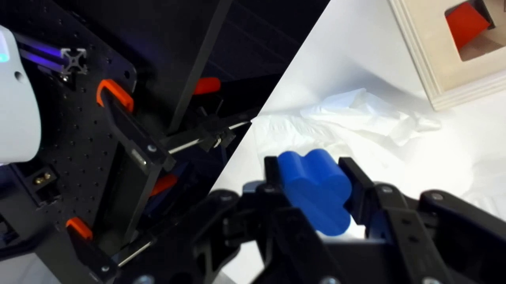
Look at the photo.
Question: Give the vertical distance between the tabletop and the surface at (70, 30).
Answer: about 6.3 inches

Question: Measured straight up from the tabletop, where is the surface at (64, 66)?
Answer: about 7.1 inches

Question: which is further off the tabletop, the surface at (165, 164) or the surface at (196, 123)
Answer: the surface at (165, 164)

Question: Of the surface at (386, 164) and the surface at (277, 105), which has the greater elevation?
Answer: the surface at (386, 164)

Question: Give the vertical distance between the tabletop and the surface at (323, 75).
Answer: about 0.0 inches

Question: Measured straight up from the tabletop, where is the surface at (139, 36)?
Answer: about 5.9 inches

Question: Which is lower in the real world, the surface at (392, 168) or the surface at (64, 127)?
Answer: the surface at (392, 168)

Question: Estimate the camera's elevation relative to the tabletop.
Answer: about 14.5 inches

